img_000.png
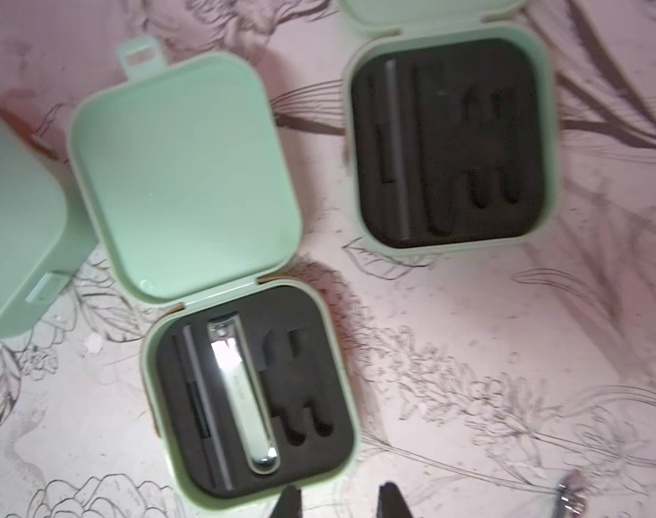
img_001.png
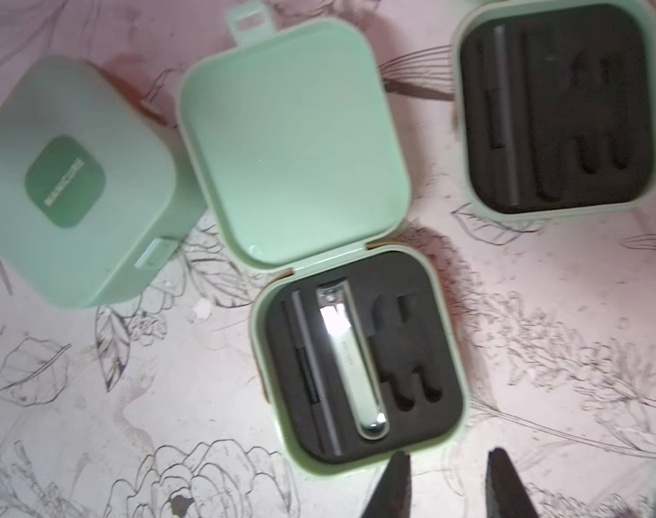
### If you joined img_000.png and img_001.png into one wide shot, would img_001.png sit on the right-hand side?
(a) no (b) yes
(a) no

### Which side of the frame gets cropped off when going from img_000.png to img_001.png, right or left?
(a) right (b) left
(a) right

